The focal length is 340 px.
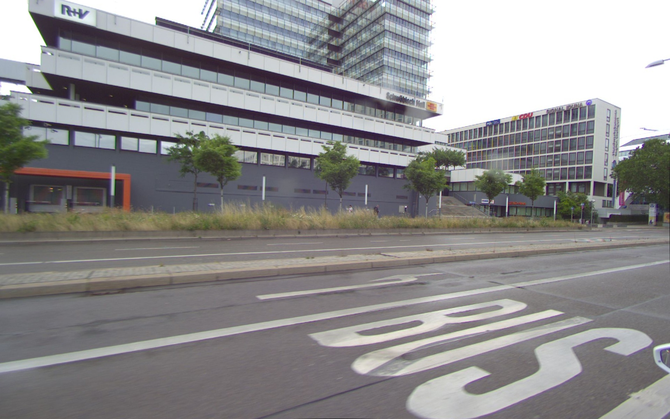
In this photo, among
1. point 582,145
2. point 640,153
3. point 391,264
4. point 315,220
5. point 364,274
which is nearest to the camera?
point 364,274

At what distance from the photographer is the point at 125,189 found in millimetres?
30815

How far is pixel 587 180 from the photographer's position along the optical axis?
78722mm

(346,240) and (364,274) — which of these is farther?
(346,240)

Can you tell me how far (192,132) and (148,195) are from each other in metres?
7.65

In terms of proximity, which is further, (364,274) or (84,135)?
(84,135)

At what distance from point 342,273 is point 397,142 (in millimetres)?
50867

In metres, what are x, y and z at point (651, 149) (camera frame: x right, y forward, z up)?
(55.17, 60.35, 10.52)

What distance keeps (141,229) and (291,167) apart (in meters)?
27.9

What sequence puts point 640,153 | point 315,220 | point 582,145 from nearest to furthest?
point 315,220
point 640,153
point 582,145

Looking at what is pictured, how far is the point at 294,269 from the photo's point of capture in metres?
8.03

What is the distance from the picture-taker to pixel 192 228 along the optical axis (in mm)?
18011

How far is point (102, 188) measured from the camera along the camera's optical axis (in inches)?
1321

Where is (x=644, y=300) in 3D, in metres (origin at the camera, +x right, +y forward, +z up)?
(5.62, 6.29, -1.55)

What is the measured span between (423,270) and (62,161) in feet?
119

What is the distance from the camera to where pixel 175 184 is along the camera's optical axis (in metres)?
36.7

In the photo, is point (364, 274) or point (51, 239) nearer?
point (364, 274)

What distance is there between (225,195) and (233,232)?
21878 mm

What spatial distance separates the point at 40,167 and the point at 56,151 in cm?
449

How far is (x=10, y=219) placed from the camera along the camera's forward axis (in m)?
14.6

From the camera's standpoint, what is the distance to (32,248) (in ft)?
38.6

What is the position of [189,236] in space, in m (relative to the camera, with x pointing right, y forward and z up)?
(-7.49, 17.36, -1.18)

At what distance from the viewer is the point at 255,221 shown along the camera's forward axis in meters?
20.1
